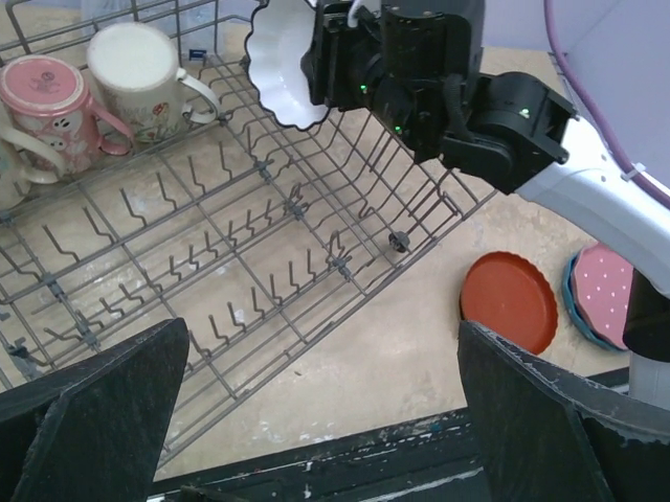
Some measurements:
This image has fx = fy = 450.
(1) 20 cm — is pixel (x=556, y=475) closer than that to the camera?
A. Yes
B. No
Solution: A.
(2) What distance separates pixel (x=4, y=117) from the camera?
A. 25.6 cm
B. 13.5 cm
C. 92.0 cm
D. 48.6 cm
Solution: D.
(3) Measure the straight-line distance from pixel (x=15, y=288) to pixel (x=556, y=475).
A. 40.0 cm
B. 60.2 cm
Solution: B.
(4) Looking at this photo, what's the depth of pixel (x=596, y=282)?
A. 112.9 cm
B. 76.7 cm
C. 52.1 cm
Solution: B.
(5) Give the depth of pixel (x=330, y=181) relative to the camera.
A. 72.3 cm
B. 23.3 cm
C. 41.1 cm
D. 13.3 cm
Solution: A.
(6) Guess how far pixel (x=205, y=212) is from the lens.
A. 609.5 cm
B. 283.5 cm
C. 131.9 cm
D. 61.3 cm
Solution: D.
